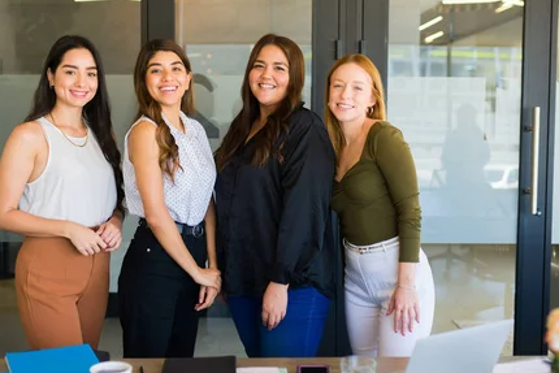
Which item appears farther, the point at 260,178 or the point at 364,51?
the point at 364,51

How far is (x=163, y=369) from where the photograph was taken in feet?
5.28

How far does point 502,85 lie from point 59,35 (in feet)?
6.97

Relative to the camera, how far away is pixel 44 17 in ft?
10.3

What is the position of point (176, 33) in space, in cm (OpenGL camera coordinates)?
(-48, 72, -314)

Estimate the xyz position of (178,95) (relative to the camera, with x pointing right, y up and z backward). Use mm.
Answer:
(-335, 303, -2241)

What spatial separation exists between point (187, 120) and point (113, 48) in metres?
1.04

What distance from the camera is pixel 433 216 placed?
3342 mm

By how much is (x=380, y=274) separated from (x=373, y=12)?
4.78ft

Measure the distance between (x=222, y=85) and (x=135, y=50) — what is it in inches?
17.5

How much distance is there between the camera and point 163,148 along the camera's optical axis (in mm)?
2163

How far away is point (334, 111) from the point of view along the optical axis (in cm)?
230

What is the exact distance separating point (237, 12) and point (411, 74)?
2.87 feet

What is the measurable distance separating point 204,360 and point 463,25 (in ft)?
7.41

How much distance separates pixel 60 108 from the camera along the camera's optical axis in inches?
86.6

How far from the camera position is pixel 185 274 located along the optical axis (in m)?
2.22

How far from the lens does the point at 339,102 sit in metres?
2.29

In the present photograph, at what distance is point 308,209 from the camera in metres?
2.18

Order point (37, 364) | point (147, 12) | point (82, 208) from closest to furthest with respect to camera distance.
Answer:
1. point (37, 364)
2. point (82, 208)
3. point (147, 12)

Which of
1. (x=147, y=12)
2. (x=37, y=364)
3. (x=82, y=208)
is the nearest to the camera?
(x=37, y=364)

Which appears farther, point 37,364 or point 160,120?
point 160,120

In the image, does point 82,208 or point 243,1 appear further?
point 243,1

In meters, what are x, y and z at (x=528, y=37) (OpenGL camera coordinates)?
(1.17, 0.71, -3.27)
